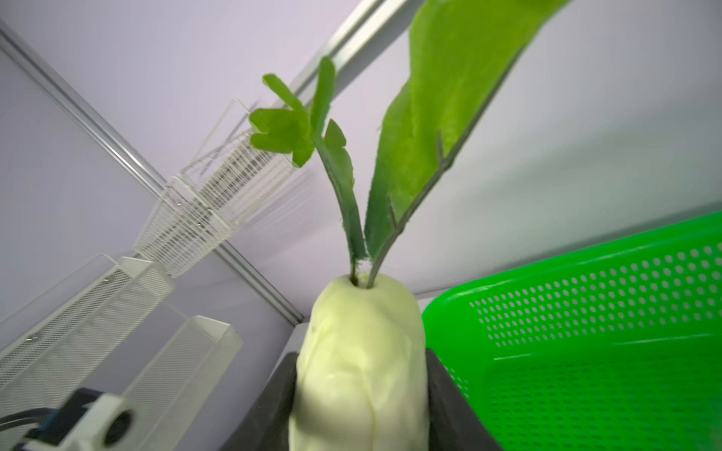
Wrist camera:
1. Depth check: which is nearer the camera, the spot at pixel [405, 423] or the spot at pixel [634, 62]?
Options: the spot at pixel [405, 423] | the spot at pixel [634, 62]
the spot at pixel [405, 423]
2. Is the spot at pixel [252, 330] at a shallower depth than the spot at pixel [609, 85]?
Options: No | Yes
No
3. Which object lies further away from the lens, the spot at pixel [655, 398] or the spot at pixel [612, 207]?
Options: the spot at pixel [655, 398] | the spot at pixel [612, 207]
the spot at pixel [612, 207]
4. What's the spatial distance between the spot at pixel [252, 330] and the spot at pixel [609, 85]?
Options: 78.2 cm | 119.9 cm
78.2 cm
